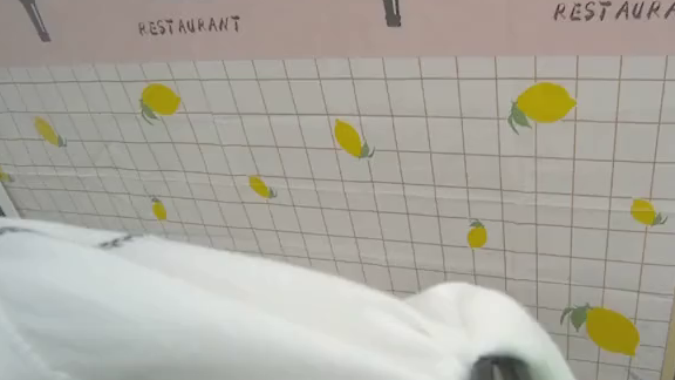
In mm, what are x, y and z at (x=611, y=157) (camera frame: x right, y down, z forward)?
(337, -43, 680)

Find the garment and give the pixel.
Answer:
(162, 346)

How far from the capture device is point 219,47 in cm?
87.8

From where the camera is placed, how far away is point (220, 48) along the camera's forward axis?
34.56 inches

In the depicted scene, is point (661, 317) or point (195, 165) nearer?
point (661, 317)

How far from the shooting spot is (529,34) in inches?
26.34

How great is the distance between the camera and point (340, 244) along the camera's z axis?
3.121 feet

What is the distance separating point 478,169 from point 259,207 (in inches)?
15.19

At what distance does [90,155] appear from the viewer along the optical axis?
1112 mm

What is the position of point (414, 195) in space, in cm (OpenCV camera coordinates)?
(11.4, 0.8, 84.3)

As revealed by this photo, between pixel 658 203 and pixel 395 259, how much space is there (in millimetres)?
402

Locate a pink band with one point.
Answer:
(311, 29)

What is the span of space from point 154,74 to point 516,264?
0.609 meters

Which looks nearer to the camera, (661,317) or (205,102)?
(661,317)

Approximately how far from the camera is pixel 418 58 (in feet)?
2.453

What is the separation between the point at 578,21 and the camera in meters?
0.637

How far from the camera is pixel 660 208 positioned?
0.675 metres

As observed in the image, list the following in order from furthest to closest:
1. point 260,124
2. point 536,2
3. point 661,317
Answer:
point 260,124 > point 661,317 > point 536,2

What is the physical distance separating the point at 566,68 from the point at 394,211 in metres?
0.326
